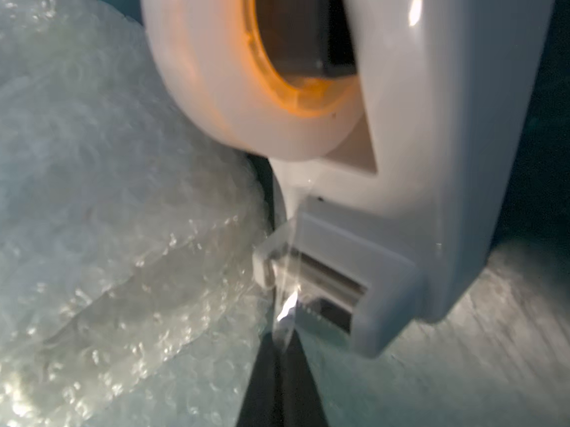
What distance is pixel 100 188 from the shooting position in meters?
0.095

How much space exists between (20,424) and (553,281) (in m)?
0.143

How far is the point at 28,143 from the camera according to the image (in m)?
0.091

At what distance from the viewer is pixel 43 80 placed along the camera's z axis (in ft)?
0.340

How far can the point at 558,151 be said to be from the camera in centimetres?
7.4

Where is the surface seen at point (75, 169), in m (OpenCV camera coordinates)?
(-0.061, -0.012, 0.093)

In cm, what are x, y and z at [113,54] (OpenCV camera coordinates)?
(-6.6, -5.7, 11.9)

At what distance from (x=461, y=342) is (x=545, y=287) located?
0.099 ft

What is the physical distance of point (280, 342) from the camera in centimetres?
9.3

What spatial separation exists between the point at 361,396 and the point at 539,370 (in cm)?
7.2

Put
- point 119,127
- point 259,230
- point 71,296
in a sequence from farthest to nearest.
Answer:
1. point 259,230
2. point 119,127
3. point 71,296

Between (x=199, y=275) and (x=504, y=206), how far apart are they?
0.298ft

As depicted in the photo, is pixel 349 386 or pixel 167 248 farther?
pixel 349 386

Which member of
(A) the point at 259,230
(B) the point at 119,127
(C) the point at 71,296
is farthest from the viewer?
(A) the point at 259,230

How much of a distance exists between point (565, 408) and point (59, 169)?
0.481 ft

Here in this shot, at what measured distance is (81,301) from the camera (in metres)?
0.087

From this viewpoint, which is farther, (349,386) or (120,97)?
(349,386)

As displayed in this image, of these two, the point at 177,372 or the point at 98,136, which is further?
the point at 177,372

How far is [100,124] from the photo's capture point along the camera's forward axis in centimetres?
10.3

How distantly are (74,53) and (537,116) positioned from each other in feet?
0.458

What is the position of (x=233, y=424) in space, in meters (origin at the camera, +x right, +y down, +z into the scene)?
(-0.024, 0.087, 0.159)

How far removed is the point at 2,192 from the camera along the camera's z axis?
82 mm

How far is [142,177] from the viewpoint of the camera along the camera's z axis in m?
0.102
